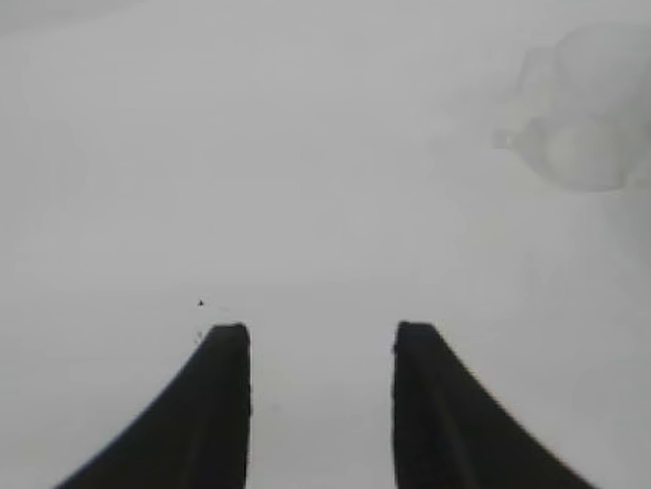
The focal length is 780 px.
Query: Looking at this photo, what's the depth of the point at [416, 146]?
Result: 0.501 m
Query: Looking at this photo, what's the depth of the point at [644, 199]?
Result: 0.457 m
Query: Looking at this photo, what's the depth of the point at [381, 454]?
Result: 0.385 m
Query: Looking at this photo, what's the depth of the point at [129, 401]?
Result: 0.415 m
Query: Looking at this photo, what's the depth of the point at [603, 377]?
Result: 0.395 m
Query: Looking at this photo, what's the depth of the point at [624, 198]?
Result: 0.458 m
